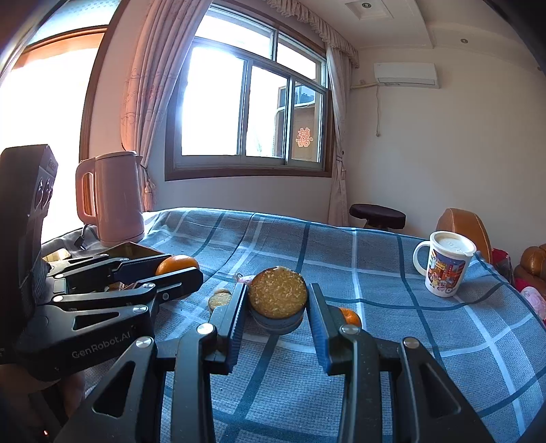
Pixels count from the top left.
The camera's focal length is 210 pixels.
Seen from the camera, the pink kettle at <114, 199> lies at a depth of 39 centimetres.
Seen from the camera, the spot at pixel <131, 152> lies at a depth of 39 centimetres.
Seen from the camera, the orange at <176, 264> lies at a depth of 15 centimetres.
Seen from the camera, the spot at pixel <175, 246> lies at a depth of 43 centimetres.
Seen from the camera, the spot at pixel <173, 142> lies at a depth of 108 centimetres.
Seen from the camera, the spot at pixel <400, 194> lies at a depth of 206 centimetres.
